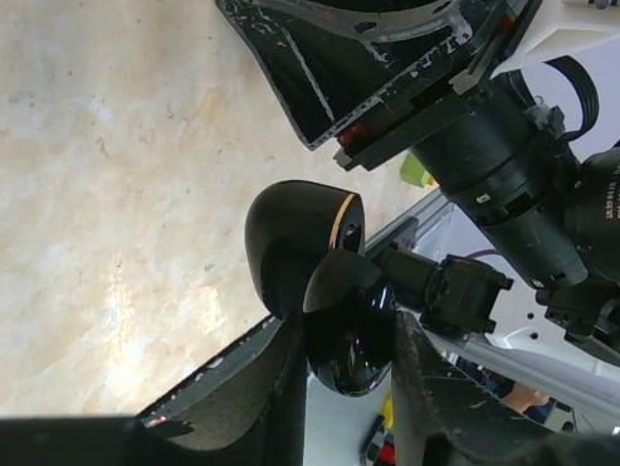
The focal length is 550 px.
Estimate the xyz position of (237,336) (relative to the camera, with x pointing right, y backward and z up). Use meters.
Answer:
(-0.052, -0.401, -0.076)

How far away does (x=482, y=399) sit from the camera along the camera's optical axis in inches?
3.42

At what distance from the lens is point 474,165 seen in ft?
0.76

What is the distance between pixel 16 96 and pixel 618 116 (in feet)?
2.42

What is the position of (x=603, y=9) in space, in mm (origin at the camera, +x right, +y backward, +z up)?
(98, -176, 75)

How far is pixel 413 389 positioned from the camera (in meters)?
0.09

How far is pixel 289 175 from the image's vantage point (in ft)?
1.25

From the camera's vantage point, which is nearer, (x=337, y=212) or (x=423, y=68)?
(x=337, y=212)

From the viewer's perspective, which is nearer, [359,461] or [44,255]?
[44,255]

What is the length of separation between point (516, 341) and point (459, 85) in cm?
39.1

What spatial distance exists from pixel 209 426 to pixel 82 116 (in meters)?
0.18

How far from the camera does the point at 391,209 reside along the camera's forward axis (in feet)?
2.01

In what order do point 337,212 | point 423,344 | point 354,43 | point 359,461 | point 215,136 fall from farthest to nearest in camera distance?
point 359,461 → point 215,136 → point 354,43 → point 337,212 → point 423,344

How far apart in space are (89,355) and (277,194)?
175 mm

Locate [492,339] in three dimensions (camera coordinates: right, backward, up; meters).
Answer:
(0.185, -0.532, -0.107)

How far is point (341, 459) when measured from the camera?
0.83m

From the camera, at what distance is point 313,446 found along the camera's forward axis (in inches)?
26.56

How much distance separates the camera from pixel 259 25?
0.817 feet

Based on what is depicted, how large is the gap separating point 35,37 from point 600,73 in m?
0.72

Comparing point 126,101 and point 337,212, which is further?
point 126,101

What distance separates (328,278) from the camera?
127mm

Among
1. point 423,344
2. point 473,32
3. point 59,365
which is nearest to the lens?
point 423,344

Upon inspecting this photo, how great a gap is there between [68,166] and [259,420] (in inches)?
6.94
